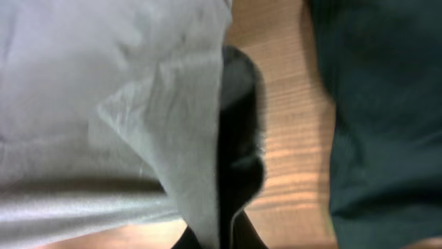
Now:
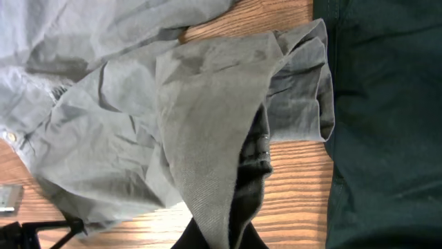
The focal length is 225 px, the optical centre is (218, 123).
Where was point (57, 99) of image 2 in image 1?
out of view
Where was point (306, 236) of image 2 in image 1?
[305, 199]
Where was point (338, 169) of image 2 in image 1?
[342, 116]
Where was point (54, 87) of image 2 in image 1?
out of view
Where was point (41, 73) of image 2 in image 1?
out of view
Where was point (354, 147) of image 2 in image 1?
[363, 84]
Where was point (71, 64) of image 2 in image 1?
out of view
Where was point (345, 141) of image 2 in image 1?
[351, 76]
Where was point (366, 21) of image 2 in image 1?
out of view
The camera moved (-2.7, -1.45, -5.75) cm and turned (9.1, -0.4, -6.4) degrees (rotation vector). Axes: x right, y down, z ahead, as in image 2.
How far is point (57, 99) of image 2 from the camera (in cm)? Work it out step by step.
Match in image 1: out of view, so can't triangulate
Estimated depth ~ 31.5 cm
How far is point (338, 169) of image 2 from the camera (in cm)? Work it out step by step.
Match in image 1: (342, 116)
Lens distortion: small
With the camera's turn undone = (342, 116) rotated by (-9.1, 0.4, 6.4) degrees = (344, 166)
Disparity in x = 344 - 338 = 6 px, too small to triangulate
Estimated depth ~ 22.5 cm
